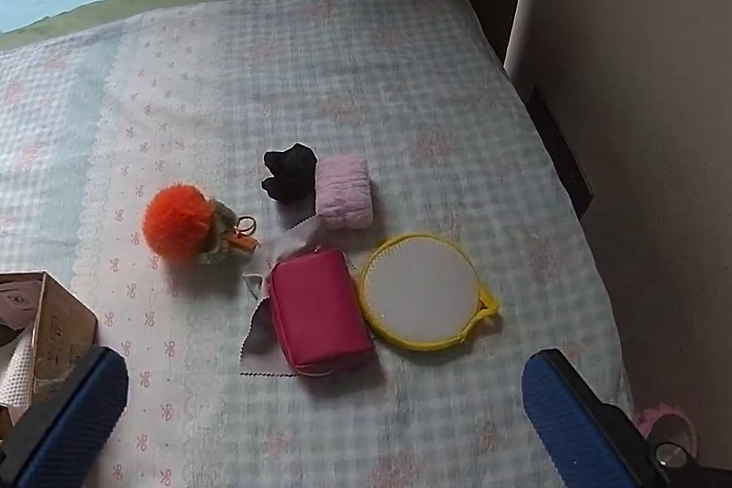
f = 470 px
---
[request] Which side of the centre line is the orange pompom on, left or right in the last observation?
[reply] Left.
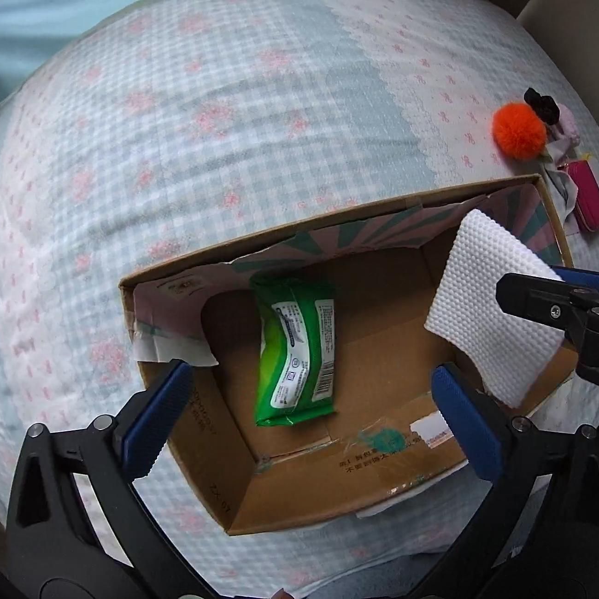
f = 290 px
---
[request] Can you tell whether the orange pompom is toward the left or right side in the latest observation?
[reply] Right.
